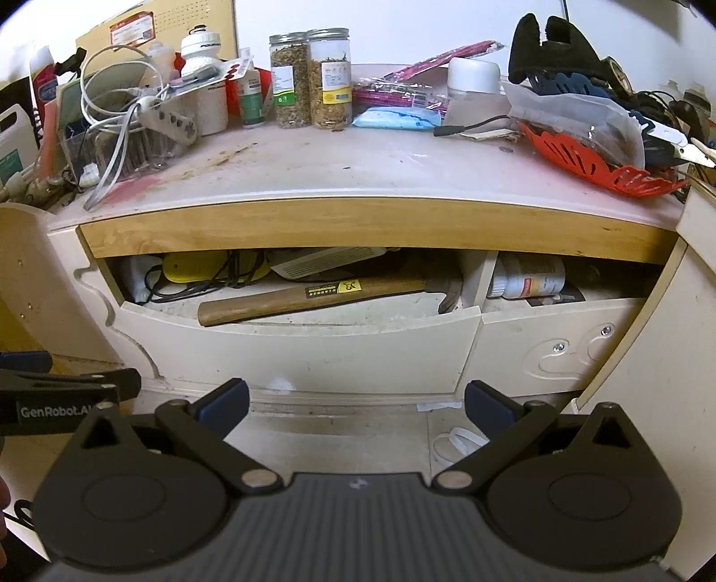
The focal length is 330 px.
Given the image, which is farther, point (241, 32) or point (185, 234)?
point (241, 32)

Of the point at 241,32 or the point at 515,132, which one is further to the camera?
the point at 241,32

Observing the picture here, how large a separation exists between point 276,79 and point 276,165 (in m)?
0.201

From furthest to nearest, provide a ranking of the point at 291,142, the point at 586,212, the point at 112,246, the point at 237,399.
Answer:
1. the point at 291,142
2. the point at 112,246
3. the point at 586,212
4. the point at 237,399

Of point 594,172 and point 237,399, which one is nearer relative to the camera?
point 237,399

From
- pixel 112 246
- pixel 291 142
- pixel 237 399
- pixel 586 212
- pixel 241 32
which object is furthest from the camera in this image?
pixel 241 32

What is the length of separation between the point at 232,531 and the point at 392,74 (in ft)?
1.914

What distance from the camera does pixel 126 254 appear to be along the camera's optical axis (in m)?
0.315

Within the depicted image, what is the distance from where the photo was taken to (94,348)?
18.59 inches

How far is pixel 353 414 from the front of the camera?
521mm

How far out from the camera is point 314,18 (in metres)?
0.451

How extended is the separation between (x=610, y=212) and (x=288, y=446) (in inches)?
20.99

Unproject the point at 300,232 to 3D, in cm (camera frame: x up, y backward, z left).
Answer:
(6.2, -29.4, 5.0)

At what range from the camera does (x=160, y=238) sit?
0.300 m

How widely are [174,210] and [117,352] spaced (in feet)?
1.048

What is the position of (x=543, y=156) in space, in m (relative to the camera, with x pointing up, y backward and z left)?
(0.190, -0.357, -0.245)

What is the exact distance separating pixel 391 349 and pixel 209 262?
265mm

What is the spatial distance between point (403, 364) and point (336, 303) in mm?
115

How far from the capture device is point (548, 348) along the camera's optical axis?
0.372 metres

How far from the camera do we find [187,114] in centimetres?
37.9

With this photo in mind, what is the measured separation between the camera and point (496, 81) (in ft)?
1.348

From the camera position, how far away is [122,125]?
276 millimetres

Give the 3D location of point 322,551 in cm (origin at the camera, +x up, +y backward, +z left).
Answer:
(-3.6, -3.8, 0.5)
